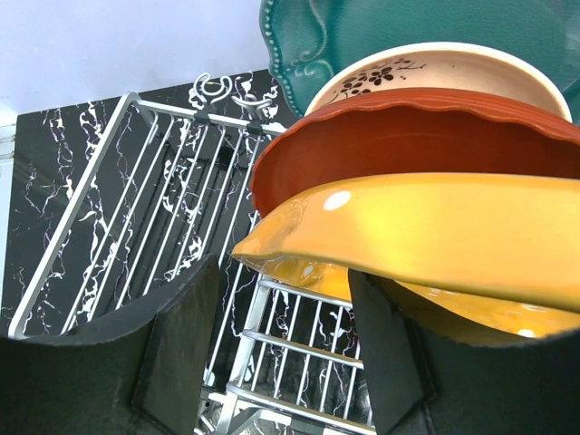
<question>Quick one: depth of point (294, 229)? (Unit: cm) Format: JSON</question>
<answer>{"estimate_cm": 10.3}</answer>
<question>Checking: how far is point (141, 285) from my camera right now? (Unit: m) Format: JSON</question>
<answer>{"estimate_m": 0.431}</answer>
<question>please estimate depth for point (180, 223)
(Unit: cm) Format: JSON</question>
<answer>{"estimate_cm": 45.7}</answer>
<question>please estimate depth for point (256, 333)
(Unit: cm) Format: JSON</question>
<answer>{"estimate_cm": 20.6}</answer>
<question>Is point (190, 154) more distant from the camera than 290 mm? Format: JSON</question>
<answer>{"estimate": true}</answer>
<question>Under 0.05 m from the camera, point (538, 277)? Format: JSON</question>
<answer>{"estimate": false}</answer>
